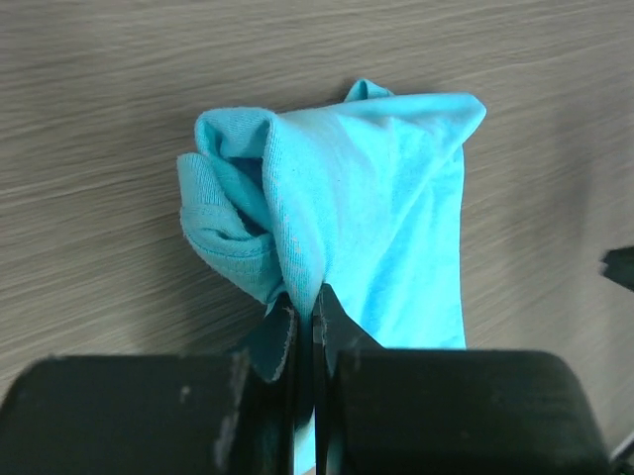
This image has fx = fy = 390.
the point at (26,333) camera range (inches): 7
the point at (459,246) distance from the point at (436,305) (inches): 2
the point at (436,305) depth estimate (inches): 11
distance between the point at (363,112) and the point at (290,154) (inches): 4
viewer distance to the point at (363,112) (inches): 9
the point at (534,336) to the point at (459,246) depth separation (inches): 3
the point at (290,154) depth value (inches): 5
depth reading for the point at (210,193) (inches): 5
